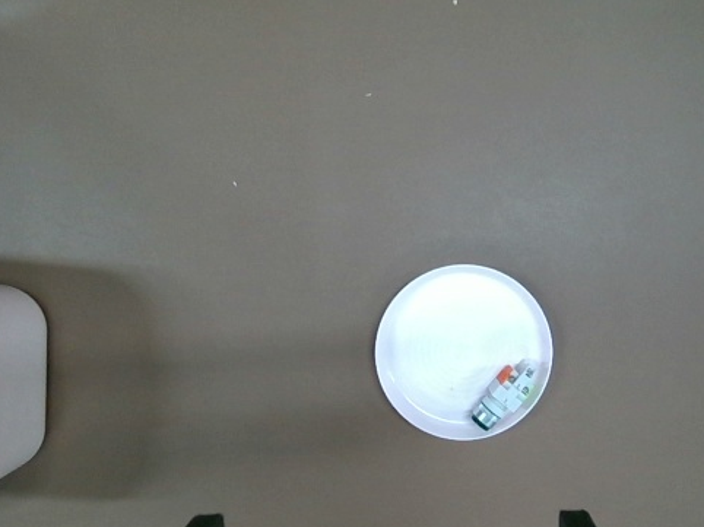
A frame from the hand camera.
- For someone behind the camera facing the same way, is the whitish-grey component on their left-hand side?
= no
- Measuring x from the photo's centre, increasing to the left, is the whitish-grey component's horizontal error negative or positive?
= negative
